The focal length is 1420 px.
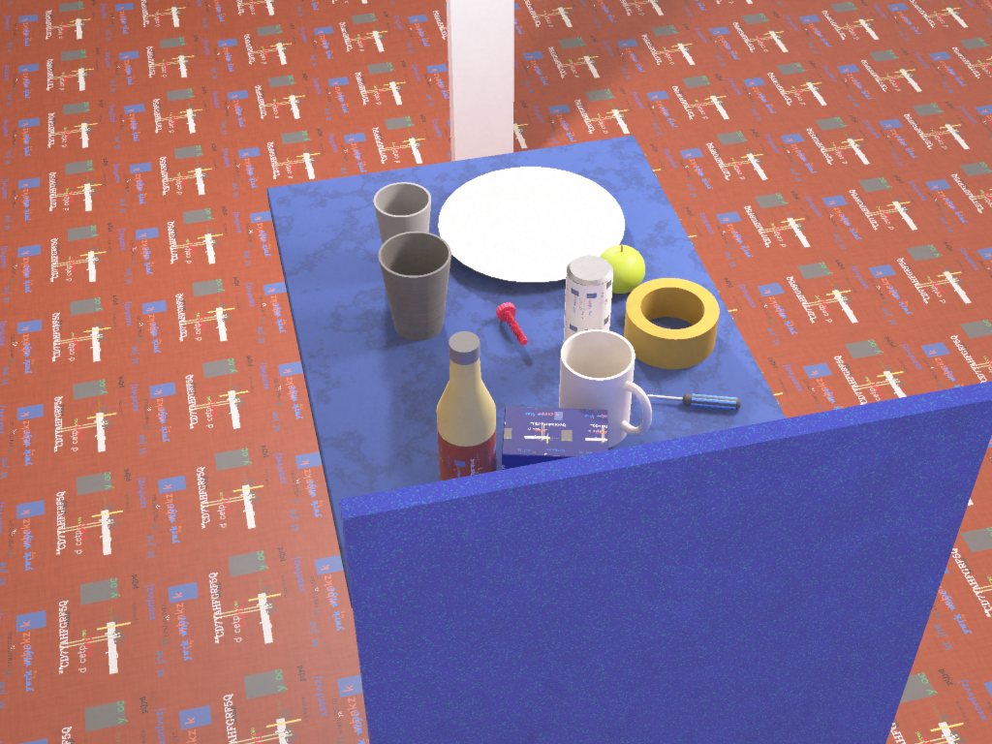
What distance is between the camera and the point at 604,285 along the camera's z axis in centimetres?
159.7

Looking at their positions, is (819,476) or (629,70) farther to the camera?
(629,70)

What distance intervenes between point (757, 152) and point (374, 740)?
2.249 metres

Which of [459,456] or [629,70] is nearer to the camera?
[459,456]

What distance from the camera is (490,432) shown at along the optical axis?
4.727 ft

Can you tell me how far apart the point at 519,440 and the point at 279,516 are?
1.094 m

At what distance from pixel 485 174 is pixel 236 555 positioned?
869mm

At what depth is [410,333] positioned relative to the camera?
1711mm

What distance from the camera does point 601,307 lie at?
1.619 metres

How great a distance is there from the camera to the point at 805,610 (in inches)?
51.49

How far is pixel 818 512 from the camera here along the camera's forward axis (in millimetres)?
1208

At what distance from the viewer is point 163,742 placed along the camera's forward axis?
84.93 inches

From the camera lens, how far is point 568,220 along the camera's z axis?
1.881 meters

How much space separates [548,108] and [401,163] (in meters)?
0.405

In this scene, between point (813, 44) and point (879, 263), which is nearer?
point (879, 263)

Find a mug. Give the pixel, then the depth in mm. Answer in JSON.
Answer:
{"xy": [603, 393], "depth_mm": 1528}

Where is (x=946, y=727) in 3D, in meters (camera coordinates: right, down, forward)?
(0.687, 0.541, 2.170)

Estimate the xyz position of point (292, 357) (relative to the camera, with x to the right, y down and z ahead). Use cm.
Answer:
(-39.7, -2.7, 276.7)
